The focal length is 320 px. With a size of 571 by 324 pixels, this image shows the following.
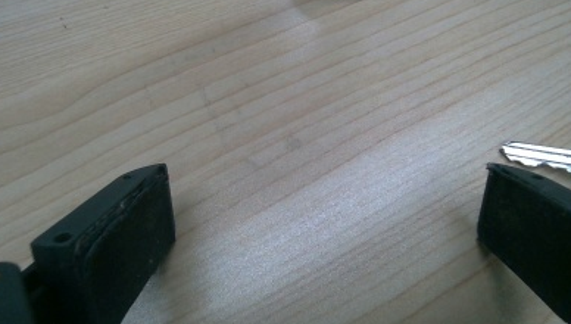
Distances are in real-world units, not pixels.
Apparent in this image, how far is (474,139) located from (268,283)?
3.30 inches

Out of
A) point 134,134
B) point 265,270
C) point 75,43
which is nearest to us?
point 265,270

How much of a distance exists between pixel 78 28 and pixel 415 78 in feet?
0.466

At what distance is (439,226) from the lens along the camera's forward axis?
0.096 m

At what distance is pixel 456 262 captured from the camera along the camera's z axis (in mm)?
91

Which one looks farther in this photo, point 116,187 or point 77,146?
point 77,146

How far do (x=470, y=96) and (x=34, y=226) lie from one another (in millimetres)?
154

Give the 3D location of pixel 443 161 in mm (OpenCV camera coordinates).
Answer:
(53, 0, 105)

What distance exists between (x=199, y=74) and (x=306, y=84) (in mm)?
42

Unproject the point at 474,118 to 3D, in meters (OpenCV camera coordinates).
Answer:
(0.068, -0.016, 0.112)

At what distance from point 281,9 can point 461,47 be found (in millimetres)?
77

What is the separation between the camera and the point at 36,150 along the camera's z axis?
0.365 ft

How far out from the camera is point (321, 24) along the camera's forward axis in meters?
0.135

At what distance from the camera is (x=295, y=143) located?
0.360 feet

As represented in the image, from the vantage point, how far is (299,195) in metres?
0.101

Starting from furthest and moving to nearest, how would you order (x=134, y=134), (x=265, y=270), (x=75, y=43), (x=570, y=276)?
1. (x=75, y=43)
2. (x=134, y=134)
3. (x=265, y=270)
4. (x=570, y=276)

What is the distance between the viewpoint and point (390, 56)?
0.126 meters

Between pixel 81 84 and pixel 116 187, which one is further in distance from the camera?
pixel 81 84

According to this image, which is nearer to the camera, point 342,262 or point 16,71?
point 342,262

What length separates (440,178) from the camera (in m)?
0.103

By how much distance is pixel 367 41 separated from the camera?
0.130 metres

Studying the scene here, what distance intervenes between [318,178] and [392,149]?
2.8cm

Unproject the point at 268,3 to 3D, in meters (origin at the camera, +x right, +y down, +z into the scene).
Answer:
(-0.007, -0.071, 0.141)
